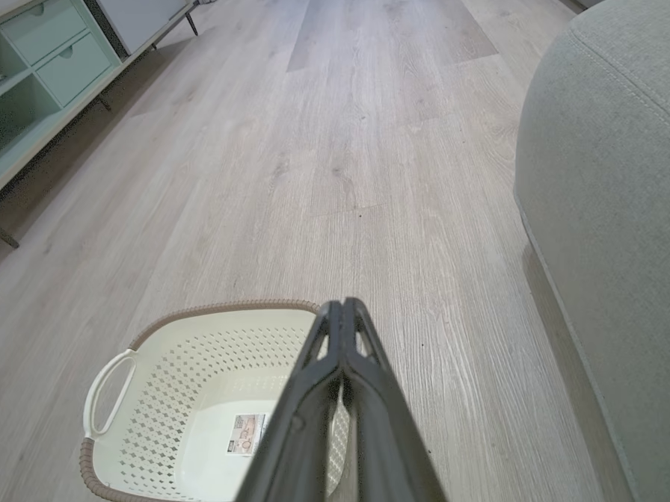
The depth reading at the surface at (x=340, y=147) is 103 centimeters.
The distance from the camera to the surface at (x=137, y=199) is 115 centimeters.
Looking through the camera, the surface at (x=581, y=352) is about 37 centimeters away.
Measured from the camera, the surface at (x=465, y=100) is 103 centimeters away.
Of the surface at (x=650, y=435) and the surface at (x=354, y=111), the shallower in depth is the surface at (x=650, y=435).
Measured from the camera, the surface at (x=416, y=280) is 66 centimeters away.
